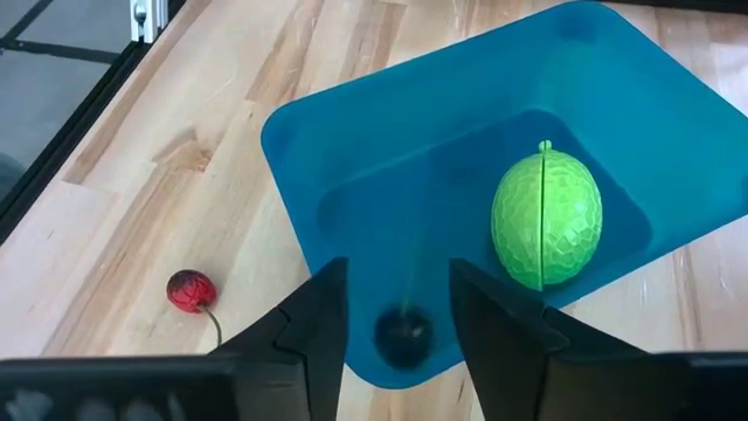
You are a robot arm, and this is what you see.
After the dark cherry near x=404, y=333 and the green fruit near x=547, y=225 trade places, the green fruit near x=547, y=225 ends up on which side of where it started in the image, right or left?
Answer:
left
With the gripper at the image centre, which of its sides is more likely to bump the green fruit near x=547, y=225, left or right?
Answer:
right
